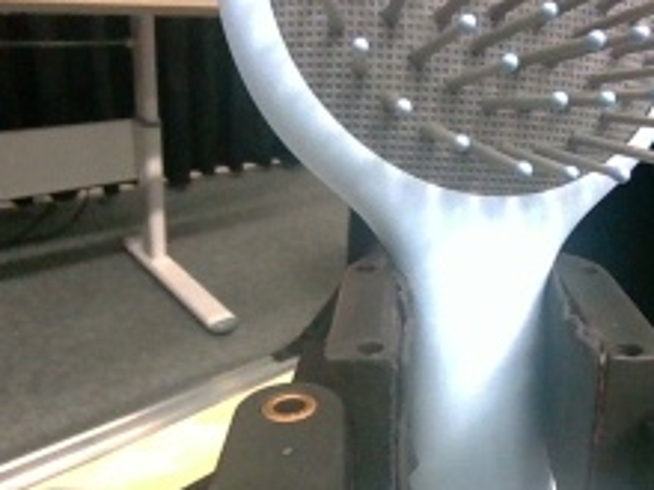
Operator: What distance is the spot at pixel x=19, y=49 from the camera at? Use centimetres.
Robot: 153.7 centimetres
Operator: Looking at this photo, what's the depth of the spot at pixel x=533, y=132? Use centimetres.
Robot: 8.3 centimetres
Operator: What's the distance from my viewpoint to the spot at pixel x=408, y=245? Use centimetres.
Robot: 8.5 centimetres
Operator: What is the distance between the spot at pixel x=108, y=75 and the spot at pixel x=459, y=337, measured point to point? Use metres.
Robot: 1.719 metres
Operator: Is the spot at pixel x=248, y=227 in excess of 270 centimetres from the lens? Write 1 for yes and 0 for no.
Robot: 0
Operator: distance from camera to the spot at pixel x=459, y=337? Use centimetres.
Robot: 8.4 centimetres
